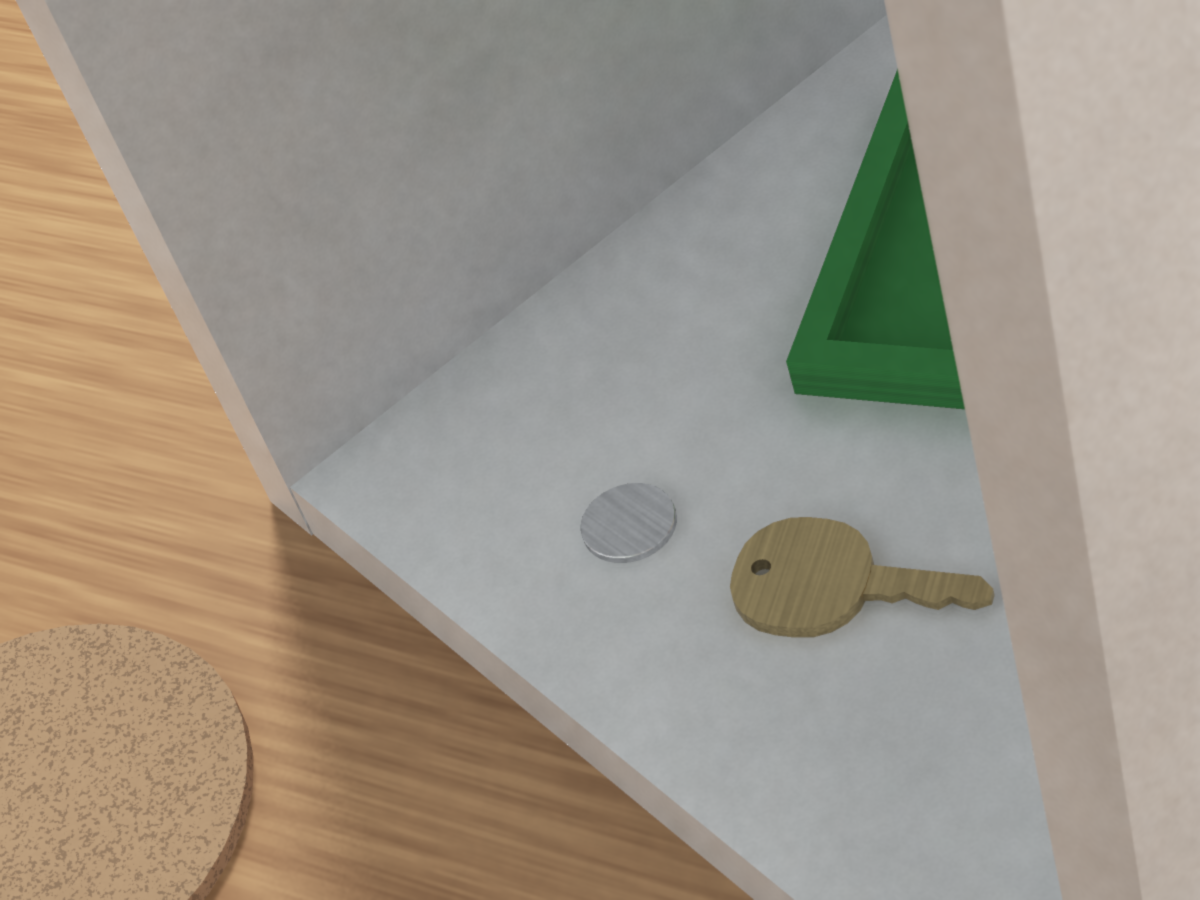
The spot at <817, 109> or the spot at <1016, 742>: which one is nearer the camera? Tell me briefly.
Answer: The spot at <1016, 742> is closest.
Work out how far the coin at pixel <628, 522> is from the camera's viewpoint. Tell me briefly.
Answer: 51.9cm or so.
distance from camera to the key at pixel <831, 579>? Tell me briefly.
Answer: The key at pixel <831, 579> sits about 49.5cm away.
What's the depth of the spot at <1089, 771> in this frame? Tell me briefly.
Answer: Estimated at 31.5cm.
